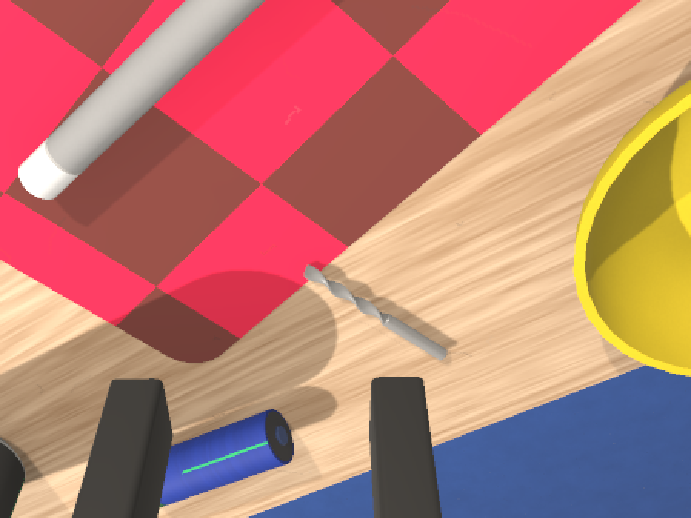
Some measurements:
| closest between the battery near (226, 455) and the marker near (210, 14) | The marker |
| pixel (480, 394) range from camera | 0.30 metres |
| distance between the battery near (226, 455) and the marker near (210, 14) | 0.16 metres |
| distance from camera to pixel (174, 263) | 0.26 metres |
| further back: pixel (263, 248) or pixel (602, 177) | Pixel (263, 248) |
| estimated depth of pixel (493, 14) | 0.20 metres |
